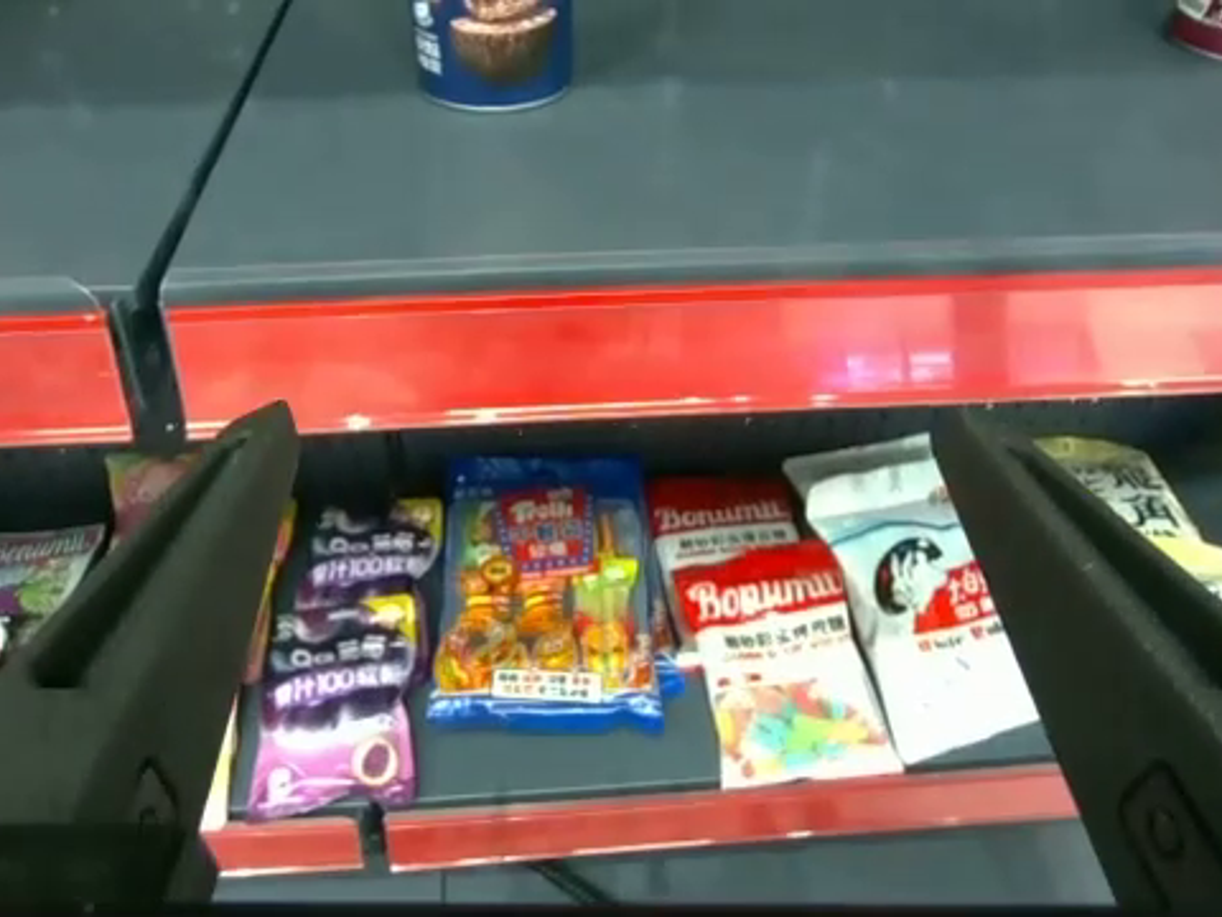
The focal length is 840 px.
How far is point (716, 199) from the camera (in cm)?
27.7
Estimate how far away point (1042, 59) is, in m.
0.363
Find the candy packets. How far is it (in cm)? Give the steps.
Position in the image: (563, 599)
Opposite edges: (449, 594), (647, 594)
Apparent size = 647 - 449 = 198 px
Real size ~ 14.6 cm
Depth = focal length * real size / apparent size = 840 * 14.6 / 198 = 61.9 cm
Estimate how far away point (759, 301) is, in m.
0.249
